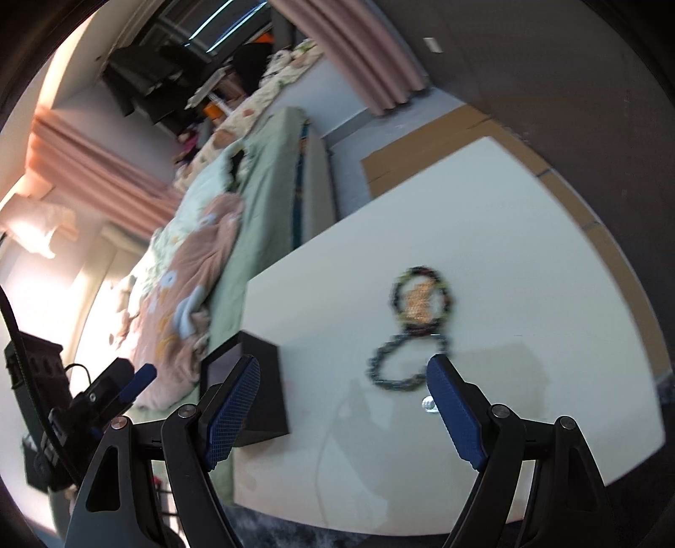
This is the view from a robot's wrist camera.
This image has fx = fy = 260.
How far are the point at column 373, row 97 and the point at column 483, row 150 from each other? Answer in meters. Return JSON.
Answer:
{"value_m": 1.360}
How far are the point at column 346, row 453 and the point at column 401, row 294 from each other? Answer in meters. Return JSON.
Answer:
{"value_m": 0.155}
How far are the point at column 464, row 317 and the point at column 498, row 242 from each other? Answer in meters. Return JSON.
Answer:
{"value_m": 0.074}
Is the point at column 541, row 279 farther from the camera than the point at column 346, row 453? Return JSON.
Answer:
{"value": false}
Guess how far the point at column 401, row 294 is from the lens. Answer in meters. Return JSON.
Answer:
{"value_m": 0.238}
